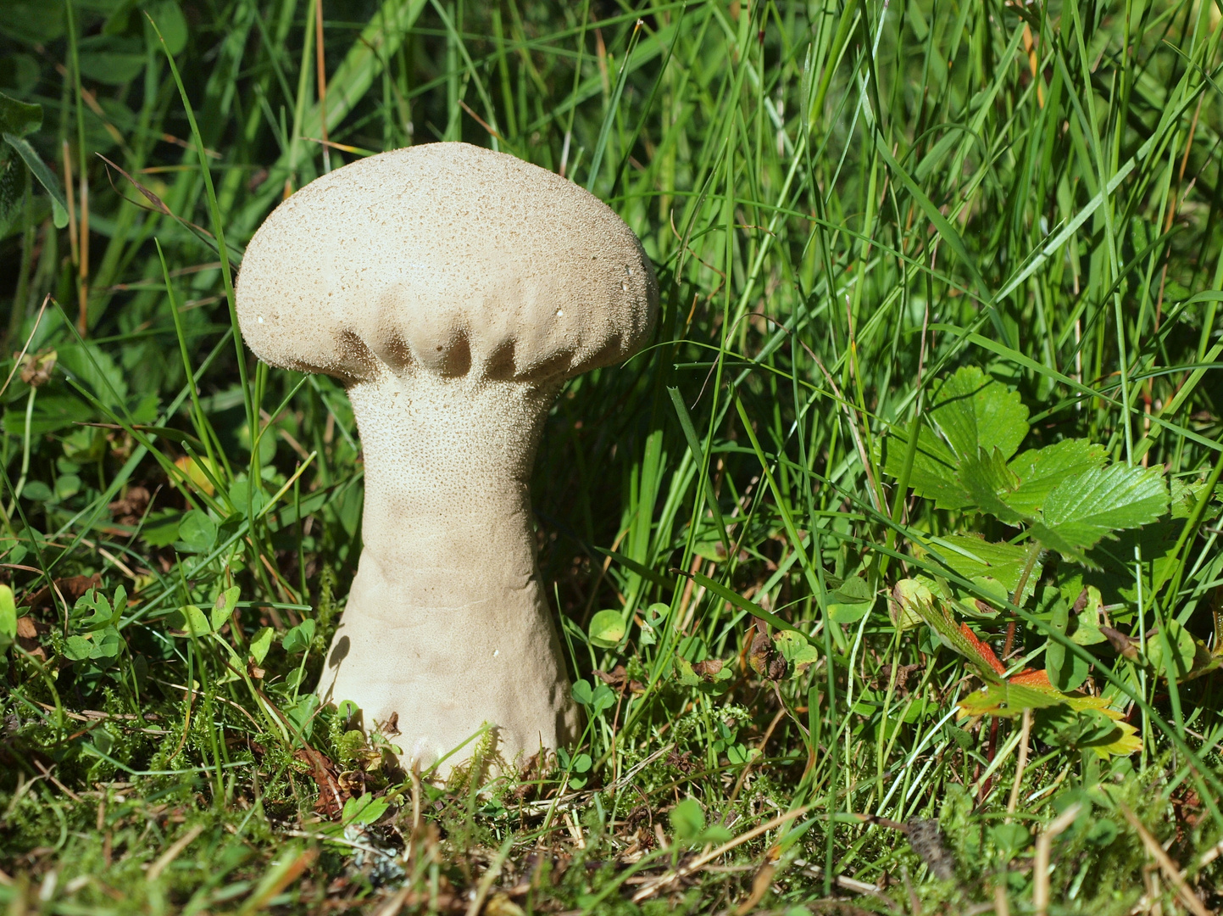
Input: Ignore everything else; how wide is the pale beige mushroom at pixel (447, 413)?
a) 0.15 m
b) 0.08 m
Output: b)
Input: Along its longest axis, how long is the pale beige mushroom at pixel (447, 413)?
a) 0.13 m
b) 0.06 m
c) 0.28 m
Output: a)
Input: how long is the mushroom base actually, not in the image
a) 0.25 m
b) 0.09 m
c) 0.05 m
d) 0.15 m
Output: b)
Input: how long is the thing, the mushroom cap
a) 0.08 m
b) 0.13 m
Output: a)
